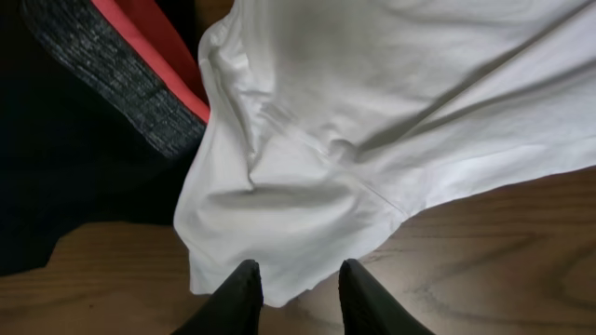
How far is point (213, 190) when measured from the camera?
23.9cm

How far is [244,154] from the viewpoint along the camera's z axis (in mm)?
233

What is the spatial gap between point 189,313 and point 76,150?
17.9cm

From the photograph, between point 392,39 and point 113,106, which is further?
point 392,39

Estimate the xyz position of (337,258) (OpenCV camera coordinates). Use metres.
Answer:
(0.030, 0.073, 0.246)

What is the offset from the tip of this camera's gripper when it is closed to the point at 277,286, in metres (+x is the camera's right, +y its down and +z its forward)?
(-0.019, 0.066, 0.159)

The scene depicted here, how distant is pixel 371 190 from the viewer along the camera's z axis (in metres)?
0.237

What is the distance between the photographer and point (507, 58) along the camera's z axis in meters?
0.215

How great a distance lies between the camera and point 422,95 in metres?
0.226

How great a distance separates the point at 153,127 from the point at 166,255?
0.137m

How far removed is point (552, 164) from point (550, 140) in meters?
0.017

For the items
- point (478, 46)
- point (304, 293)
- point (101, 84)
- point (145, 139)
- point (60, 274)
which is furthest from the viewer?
point (60, 274)

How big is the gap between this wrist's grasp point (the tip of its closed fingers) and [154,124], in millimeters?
147

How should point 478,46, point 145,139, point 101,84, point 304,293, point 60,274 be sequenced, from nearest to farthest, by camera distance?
1. point 101,84
2. point 145,139
3. point 478,46
4. point 304,293
5. point 60,274

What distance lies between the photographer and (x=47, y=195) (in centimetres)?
18.3

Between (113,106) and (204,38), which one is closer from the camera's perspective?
(113,106)

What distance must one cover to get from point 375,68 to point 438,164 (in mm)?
86

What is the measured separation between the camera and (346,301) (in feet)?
0.280

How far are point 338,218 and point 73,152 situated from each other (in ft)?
0.607

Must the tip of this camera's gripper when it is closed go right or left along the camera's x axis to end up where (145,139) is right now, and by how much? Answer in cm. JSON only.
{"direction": "left", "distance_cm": 9.9}

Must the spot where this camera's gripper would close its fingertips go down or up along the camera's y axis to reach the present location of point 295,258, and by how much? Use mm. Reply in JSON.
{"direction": "down", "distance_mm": 41}

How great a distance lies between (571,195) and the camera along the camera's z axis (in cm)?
22.2

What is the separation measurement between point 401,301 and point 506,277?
8.3 cm

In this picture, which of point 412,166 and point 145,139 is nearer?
point 145,139

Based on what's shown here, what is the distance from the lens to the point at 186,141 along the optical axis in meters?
0.203

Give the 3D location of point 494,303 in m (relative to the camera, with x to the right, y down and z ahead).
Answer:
(0.156, 0.109, 0.241)

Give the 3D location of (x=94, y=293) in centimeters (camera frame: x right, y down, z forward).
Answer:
(-20.0, 12.2, 29.1)
